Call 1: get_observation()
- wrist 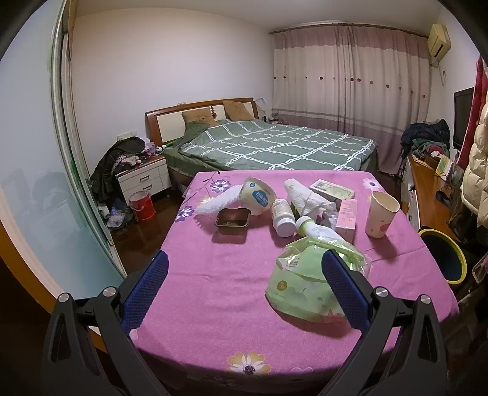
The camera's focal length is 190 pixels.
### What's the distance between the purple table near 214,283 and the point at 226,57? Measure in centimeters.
324.2 centimetres

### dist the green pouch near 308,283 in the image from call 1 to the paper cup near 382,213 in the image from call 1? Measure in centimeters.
22.1 centimetres

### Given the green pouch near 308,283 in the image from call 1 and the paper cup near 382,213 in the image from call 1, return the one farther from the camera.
the paper cup

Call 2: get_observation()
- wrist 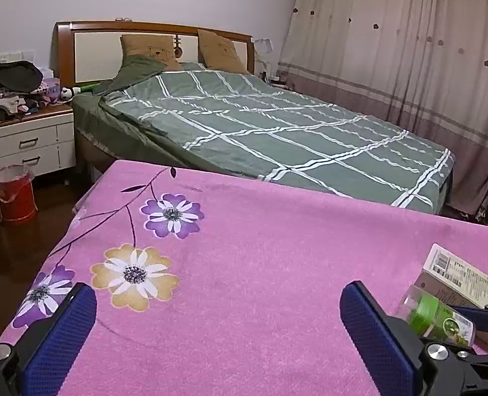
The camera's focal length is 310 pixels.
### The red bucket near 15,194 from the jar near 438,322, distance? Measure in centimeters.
169.5 centimetres

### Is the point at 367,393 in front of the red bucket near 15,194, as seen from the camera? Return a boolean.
true

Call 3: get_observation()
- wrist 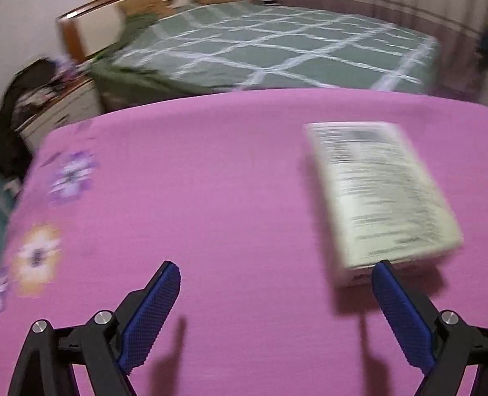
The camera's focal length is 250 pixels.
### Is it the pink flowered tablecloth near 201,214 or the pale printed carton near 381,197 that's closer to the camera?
the pale printed carton

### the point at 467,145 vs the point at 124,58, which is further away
the point at 124,58

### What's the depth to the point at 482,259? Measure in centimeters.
11.4 centimetres

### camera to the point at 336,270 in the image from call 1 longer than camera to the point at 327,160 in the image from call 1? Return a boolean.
false

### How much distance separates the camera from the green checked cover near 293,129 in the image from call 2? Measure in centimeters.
150.3 centimetres

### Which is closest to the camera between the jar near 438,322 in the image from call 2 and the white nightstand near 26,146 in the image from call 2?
the jar

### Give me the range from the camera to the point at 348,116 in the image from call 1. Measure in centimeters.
257.3 centimetres

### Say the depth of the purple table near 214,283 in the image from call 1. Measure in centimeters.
29.1 centimetres

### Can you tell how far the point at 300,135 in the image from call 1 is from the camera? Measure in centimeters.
209.1 centimetres

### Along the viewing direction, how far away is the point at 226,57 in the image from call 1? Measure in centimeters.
238.0 centimetres

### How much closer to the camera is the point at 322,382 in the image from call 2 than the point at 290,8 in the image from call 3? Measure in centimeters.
168.5 centimetres

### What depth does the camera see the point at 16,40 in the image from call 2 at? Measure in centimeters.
138.2 centimetres

